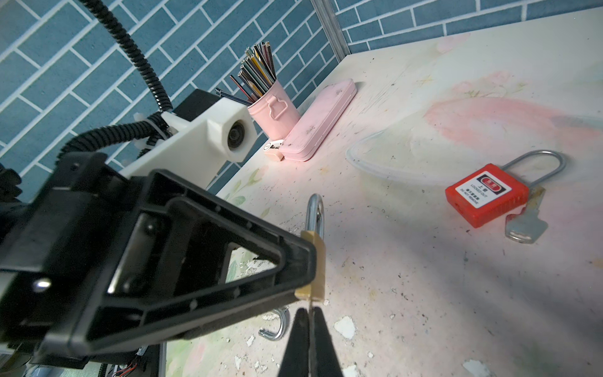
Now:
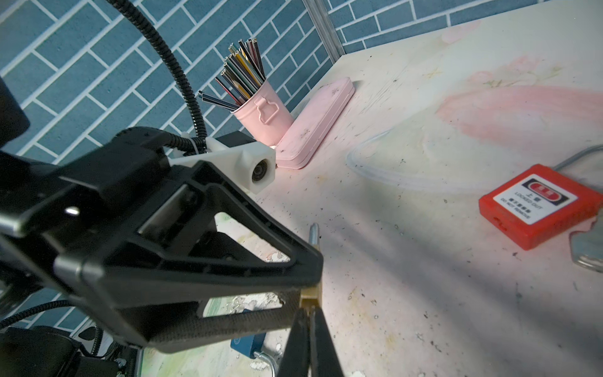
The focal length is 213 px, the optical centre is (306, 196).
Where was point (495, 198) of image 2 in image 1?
[456, 188]
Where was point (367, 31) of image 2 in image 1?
[371, 33]
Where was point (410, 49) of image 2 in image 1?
[409, 55]
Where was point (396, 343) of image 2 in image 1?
[376, 296]
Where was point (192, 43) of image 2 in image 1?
[209, 41]
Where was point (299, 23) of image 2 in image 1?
[307, 23]
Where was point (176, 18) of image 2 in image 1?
[195, 18]
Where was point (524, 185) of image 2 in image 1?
[478, 179]
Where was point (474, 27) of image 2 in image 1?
[464, 39]
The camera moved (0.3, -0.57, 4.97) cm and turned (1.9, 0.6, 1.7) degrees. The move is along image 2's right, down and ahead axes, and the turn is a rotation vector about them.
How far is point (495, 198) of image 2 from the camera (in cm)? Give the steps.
Same point in image 1: (456, 188)
Lens distortion: small
With the camera's turn undone = (456, 188) rotated by (-1.9, -0.6, -1.7) degrees = (452, 191)
Shift in x = 452 - 495 = -43 px
Pixels from centre = 452 - 306 = 146 px
Depth = (focal length * move right - pixels from centre * move ahead) / shift = (213 * 0.3 - 146 * 4.97) / (-43) = (63.9 - 725.62) / (-43) = -661.72 / (-43) = 15.4 cm
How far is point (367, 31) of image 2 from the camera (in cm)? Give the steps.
Same point in image 1: (371, 33)
Lens distortion: small, but non-square pixels can throw off triangulation
Estimated depth: about 52.9 cm
